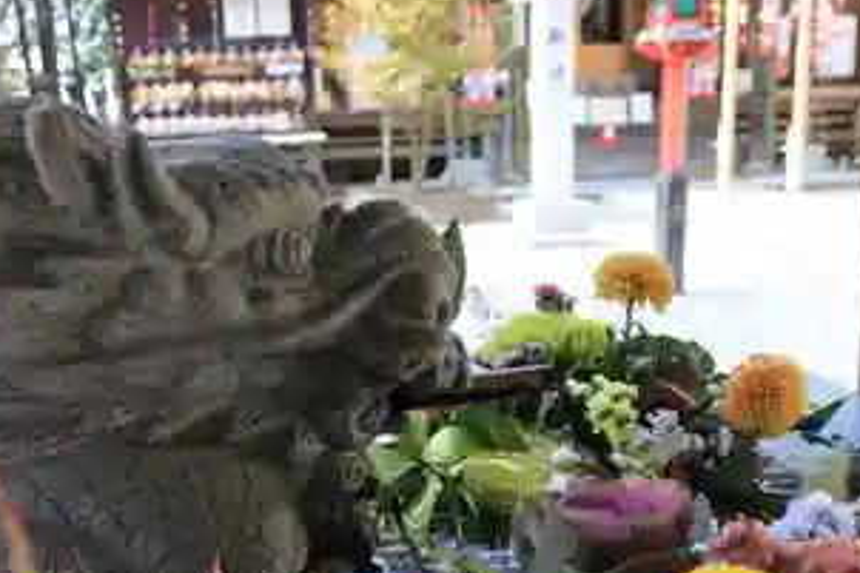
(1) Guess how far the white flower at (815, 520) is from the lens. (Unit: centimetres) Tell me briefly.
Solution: Roughly 126.0 centimetres from the viewpoint.
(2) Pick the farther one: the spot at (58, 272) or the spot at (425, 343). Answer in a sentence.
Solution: It's the spot at (425, 343).
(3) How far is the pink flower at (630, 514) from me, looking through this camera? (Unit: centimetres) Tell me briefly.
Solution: Close to 113.7 centimetres.
